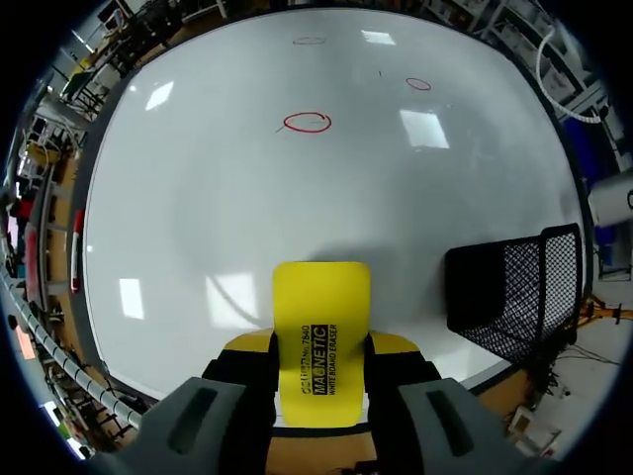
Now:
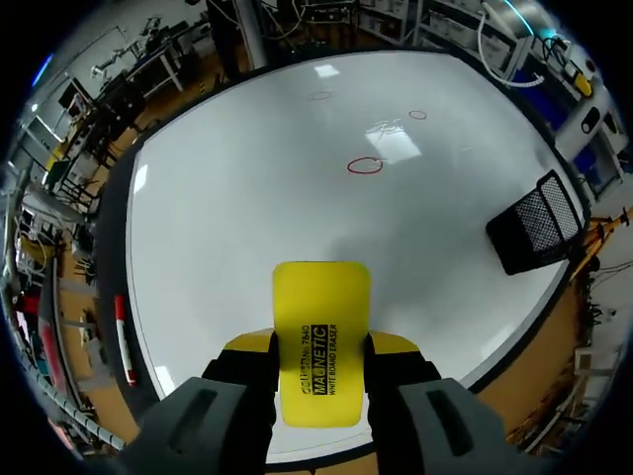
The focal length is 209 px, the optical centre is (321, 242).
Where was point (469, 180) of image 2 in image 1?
[451, 182]
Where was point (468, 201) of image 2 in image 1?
[435, 208]
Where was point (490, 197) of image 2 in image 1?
[473, 216]
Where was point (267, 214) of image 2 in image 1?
[186, 157]
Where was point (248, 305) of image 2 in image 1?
[147, 244]
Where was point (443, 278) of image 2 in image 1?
hidden
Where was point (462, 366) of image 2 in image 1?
hidden
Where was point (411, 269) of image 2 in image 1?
hidden
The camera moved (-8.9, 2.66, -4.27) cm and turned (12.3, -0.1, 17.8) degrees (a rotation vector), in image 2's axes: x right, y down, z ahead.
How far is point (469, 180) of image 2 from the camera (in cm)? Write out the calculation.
In image 1: (451, 182)
Lens distortion: too large to triangulate
Depth by eye ≈ 21.0 cm
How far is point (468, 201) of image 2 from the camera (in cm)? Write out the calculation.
In image 1: (435, 208)
Lens distortion: too large to triangulate
Depth by eye ≈ 20.2 cm
